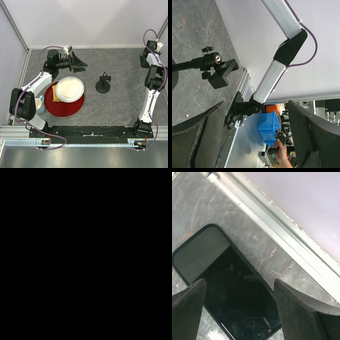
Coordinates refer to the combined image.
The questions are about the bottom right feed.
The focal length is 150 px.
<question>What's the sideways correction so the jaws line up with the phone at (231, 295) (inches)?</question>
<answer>Left 0.4 inches.</answer>
